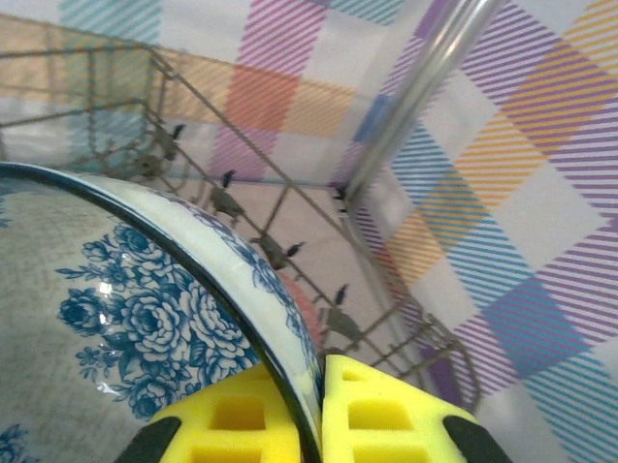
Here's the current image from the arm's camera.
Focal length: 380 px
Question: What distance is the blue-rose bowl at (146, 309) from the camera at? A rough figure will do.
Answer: 5 in

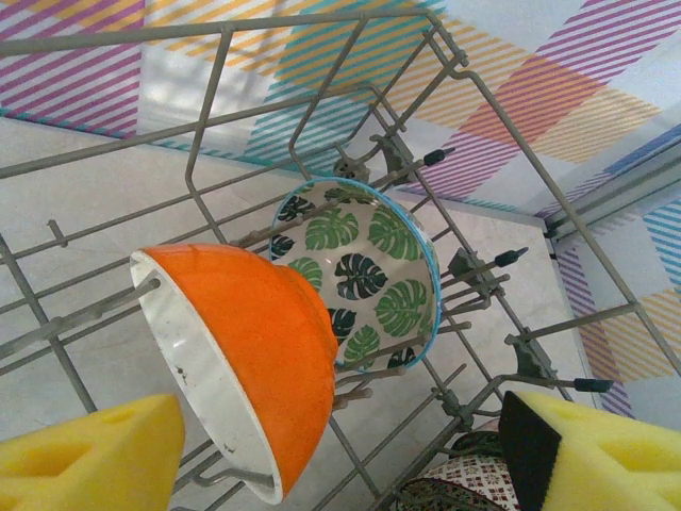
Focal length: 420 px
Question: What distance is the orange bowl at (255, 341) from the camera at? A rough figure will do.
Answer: 6 in

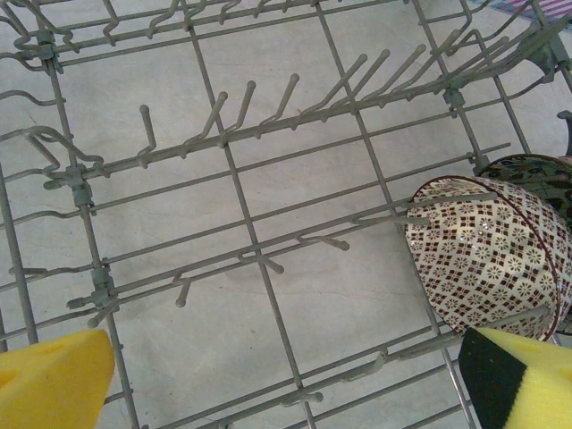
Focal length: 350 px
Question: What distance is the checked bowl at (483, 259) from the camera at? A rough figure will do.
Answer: 11 in

